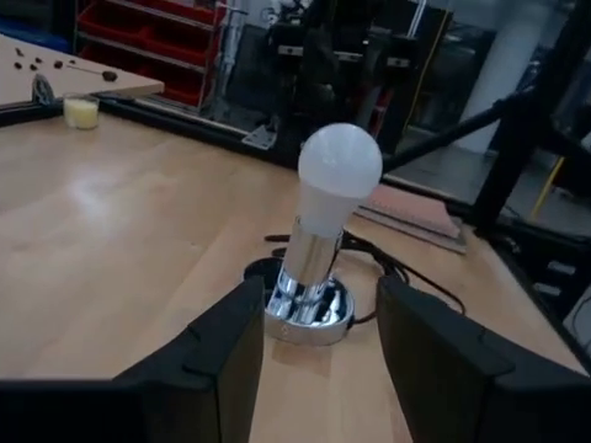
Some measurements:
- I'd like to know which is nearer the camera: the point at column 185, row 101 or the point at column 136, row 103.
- The point at column 136, row 103
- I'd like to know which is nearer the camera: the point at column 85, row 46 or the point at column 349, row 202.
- The point at column 349, row 202
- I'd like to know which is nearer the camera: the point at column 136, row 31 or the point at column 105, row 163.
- The point at column 105, row 163
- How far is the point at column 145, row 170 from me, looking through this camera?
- About 514 mm
